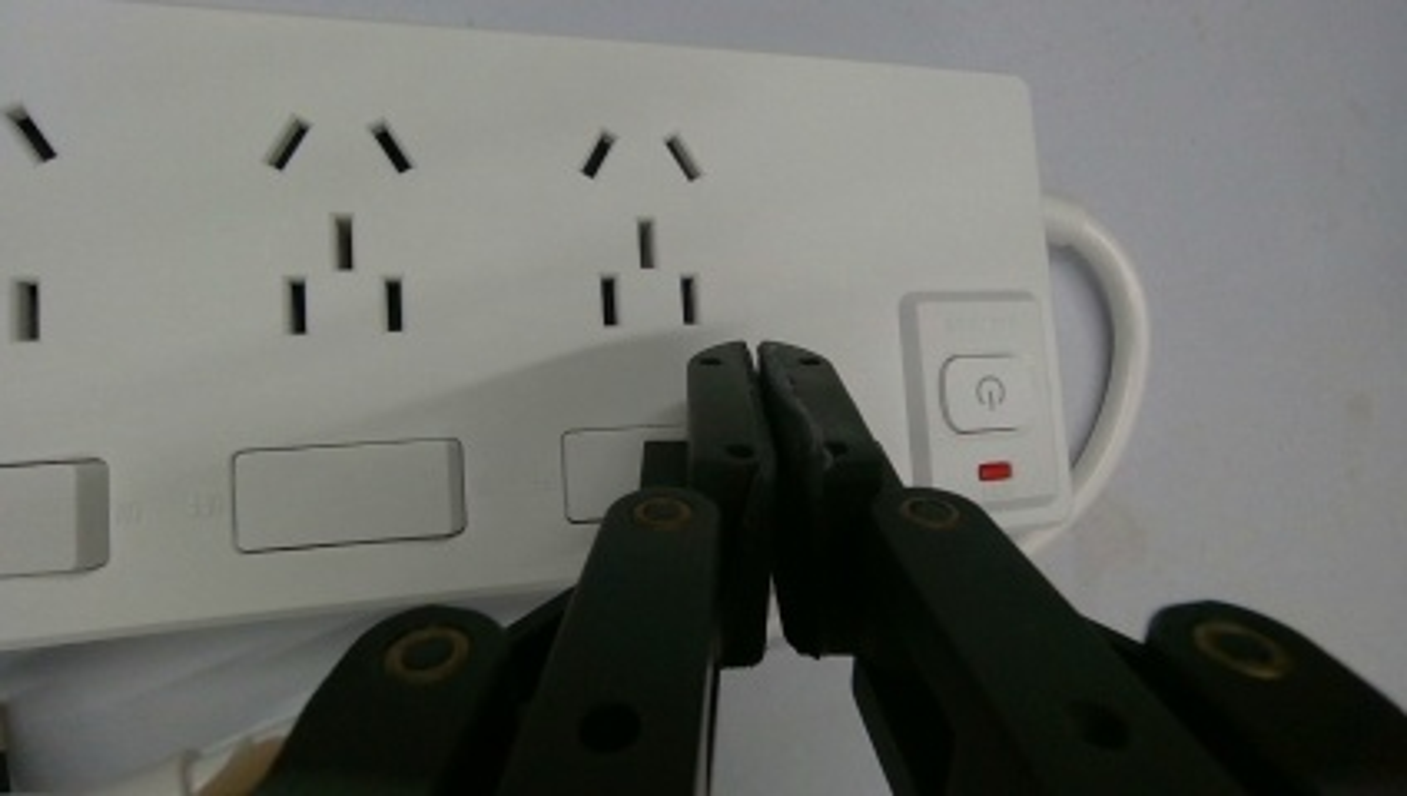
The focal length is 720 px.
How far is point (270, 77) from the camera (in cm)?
10.1
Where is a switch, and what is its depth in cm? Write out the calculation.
Location: (54, 489)
Edges: (54, 462), (54, 572)
Size in pixels = 572 - 462 = 110 px
True size ≈ 1.4 cm
Distance from the camera = focal length · true size / size in pixels = 720 · 1.4 / 110 = 9.2 cm
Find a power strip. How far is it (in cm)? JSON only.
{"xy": [389, 243], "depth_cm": 10.4}
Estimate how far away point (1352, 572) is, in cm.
18.0
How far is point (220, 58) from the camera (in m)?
0.10
